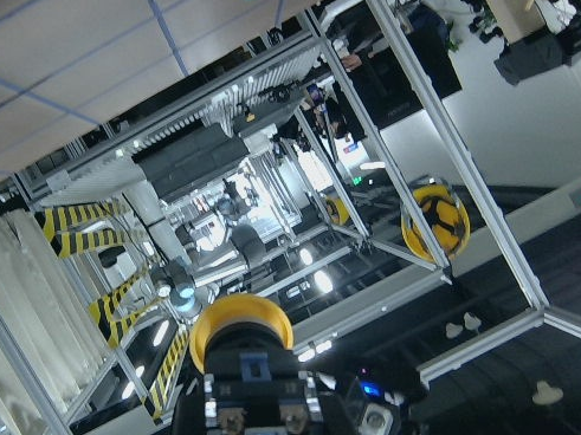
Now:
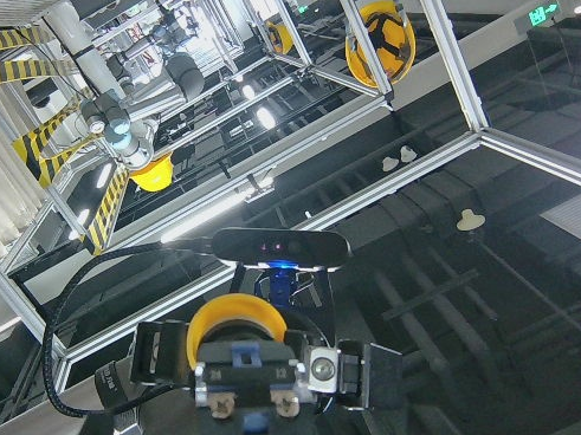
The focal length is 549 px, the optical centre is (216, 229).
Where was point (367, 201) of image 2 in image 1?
[434, 374]
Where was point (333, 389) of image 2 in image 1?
moved
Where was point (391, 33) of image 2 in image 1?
[444, 213]
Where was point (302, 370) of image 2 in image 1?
moved
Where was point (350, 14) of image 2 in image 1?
[404, 196]
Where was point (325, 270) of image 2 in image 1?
moved
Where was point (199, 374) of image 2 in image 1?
moved
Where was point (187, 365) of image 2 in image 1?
moved
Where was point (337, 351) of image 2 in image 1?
moved
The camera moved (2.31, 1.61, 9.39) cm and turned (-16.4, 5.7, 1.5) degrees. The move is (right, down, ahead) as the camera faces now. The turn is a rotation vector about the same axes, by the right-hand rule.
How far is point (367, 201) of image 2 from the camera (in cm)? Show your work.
Match in image 1: (434, 374)
Lens distortion: small
With the camera's turn undone = (434, 374) rotated by (16.4, -5.7, -1.5) degrees = (369, 207)
Disparity in y = 207 - 201 = 6 px, too small to triangulate
Estimated depth: about 130.5 cm
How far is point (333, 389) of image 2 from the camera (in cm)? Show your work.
Match in image 1: it moved, so can't triangulate
Estimated depth: about 22.6 cm
